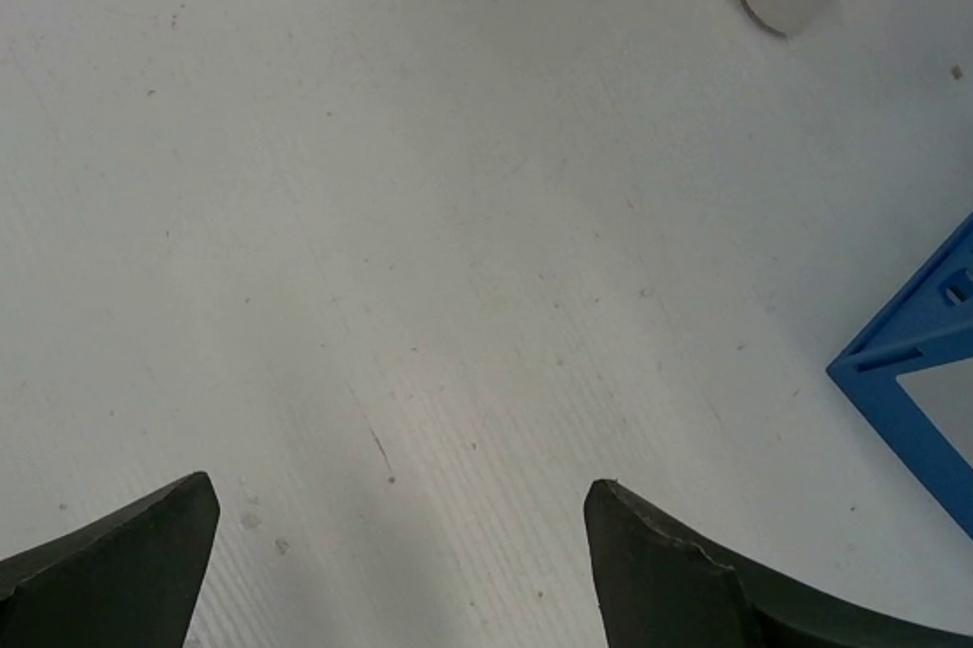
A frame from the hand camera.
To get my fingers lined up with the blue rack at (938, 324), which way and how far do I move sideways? right 19.5 cm
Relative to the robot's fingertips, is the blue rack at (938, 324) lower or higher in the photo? higher
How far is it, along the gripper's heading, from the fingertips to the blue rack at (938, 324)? ~10.9 cm
